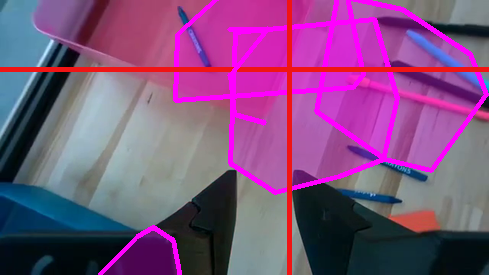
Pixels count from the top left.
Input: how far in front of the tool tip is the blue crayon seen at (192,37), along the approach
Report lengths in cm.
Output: Approximately 22.4 cm.
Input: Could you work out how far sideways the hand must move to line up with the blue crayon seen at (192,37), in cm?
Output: Roughly 7.5 cm left.
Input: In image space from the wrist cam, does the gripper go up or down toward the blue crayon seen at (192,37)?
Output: Move up in the image.
